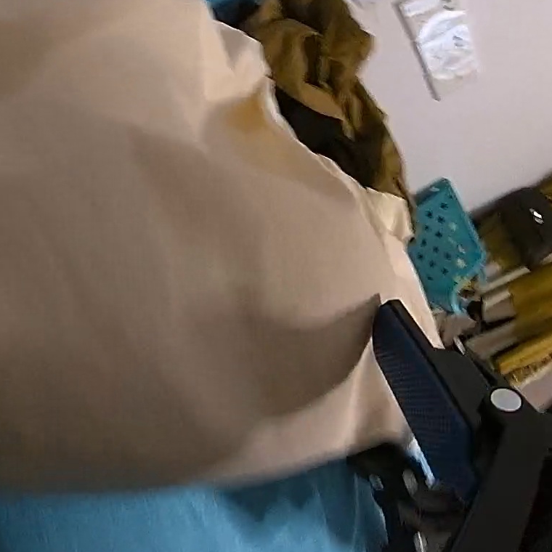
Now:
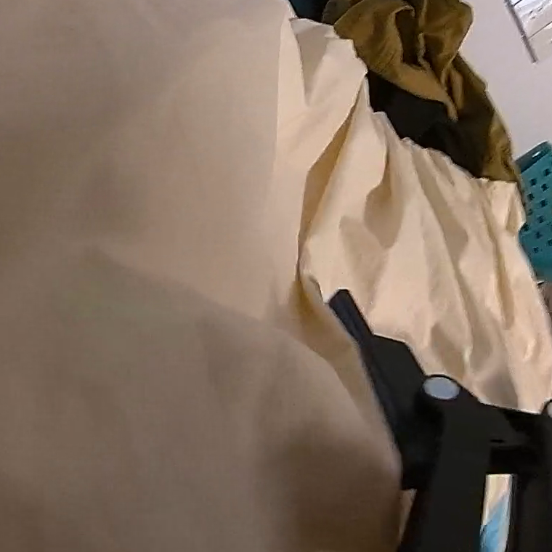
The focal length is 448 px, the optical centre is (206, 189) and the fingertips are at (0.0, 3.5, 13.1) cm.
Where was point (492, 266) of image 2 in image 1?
[375, 252]
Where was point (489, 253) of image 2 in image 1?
[375, 248]
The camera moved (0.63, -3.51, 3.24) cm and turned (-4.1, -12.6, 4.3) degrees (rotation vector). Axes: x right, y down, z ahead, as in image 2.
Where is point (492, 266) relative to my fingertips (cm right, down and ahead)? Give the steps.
In image 1: (375, 252)
Lens distortion: too large to triangulate
Depth ≈ 25.5 cm
Right of the camera ≈ 19.3 cm
Down from the camera ≈ 5.2 cm
From the fingertips = (right, down, depth) - fingertips = (19.3, 5.2, 25.5) - (0.0, 3.5, 13.1) = (19.3, 1.7, 12.4) cm
Between the fingers? no
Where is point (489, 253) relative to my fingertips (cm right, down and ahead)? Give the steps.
In image 1: (375, 248)
Lens distortion: too large to triangulate
Depth ≈ 26.0 cm
Right of the camera ≈ 19.4 cm
Down from the camera ≈ 4.4 cm
From the fingertips = (right, down, depth) - fingertips = (19.4, 4.4, 26.0) - (0.0, 3.5, 13.1) = (19.4, 0.9, 12.9) cm
Between the fingers? no
